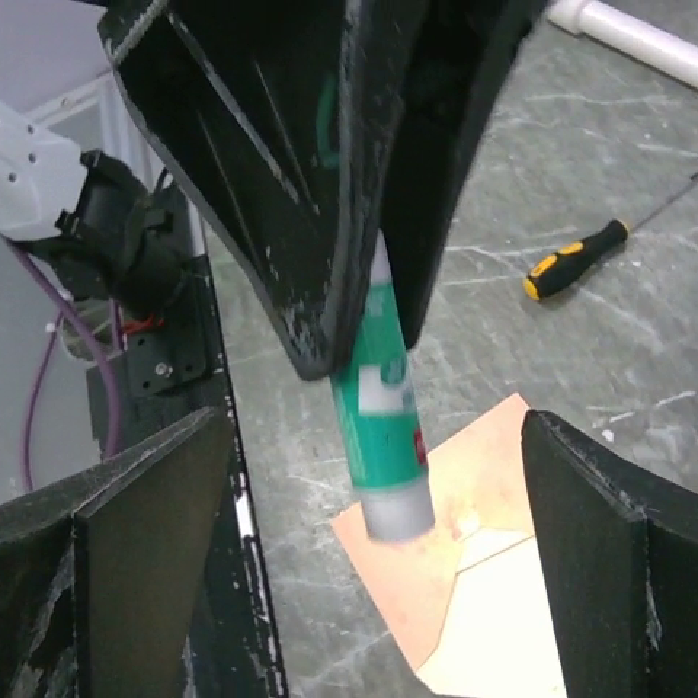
Query: For the next grasp on the yellow-handled screwdriver located at (557, 272), shift left or shift right?
Result: right
Query: how far is the white cap located at (399, 509) away from the gripper tips
Result: 0.8 inches
Query: Can you confirm the jaws are lined up with the green-and-white glue stick located at (372, 388) to within 0.8 inches?
Result: yes
